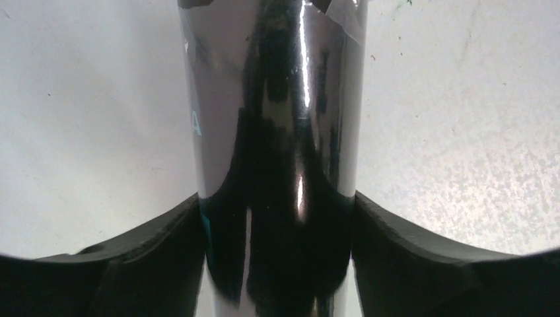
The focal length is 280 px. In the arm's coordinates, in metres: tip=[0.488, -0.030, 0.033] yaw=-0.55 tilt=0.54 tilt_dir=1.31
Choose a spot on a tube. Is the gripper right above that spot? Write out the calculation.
Tube: pixel (275, 49)
Going straight down, the gripper lands at: (278, 193)
Offset right in the image ≈ 0.007 m
Offset up in the image ≈ 0.071 m
Image right, in the arm's axes = (cos(yaw), sin(yaw)) = (cos(-0.55), sin(-0.55)) = (0.853, -0.523)
Image up, in the arm's axes = (-sin(yaw), cos(yaw)) = (0.523, 0.853)
Move = offset right * image right + offset up * image up = 0.007 * (0.853, -0.523) + 0.071 * (0.523, 0.853) = (0.043, 0.057) m
New position = tip + move = (0.488, -0.030) + (0.043, 0.057) = (0.531, 0.027) m
Distance to move = sqrt(0.043^2 + 0.057^2) = 0.071 m
Lined up (within 0.02 m)? 0.071 >= 0.02, so no
